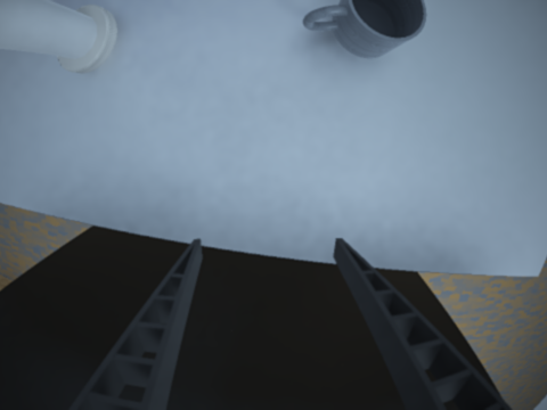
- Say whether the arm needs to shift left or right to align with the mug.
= right
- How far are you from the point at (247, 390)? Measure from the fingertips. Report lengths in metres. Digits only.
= 0.378
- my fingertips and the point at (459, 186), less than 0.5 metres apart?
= Yep
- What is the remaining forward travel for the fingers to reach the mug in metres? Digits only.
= 0.175
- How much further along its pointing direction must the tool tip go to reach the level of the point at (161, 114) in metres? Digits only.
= 0.204
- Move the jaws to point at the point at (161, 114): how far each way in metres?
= left 0.106, up 0.056
